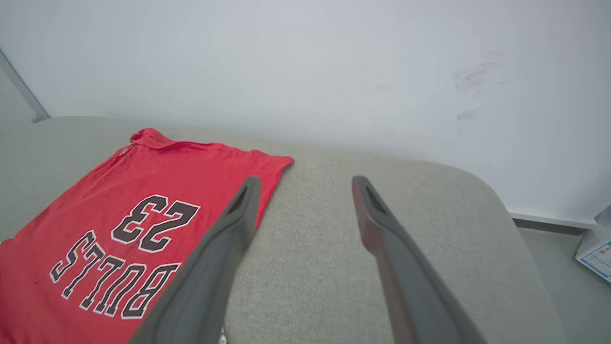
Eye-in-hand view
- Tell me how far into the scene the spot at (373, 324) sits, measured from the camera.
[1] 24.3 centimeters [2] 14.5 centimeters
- 1
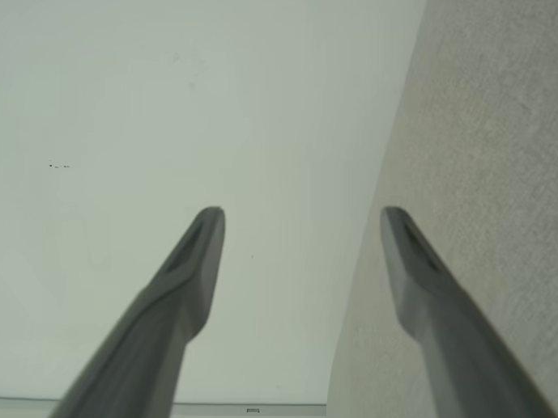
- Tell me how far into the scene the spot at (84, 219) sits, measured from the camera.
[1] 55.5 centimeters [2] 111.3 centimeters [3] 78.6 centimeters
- 3
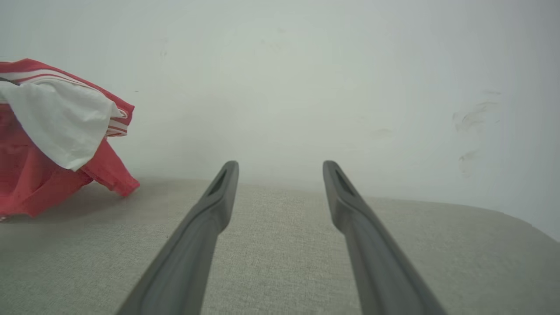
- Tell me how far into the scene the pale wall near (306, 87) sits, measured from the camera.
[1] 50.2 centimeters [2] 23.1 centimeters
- 1
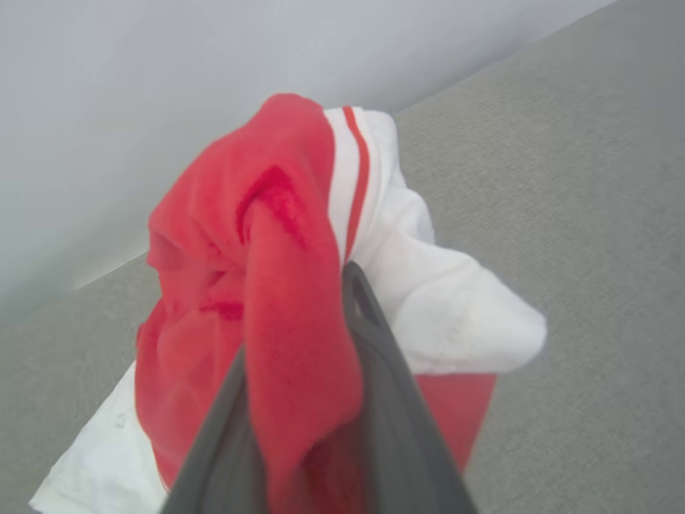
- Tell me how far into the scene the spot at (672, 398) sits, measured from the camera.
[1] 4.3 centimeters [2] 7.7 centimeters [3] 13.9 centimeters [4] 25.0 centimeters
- 4
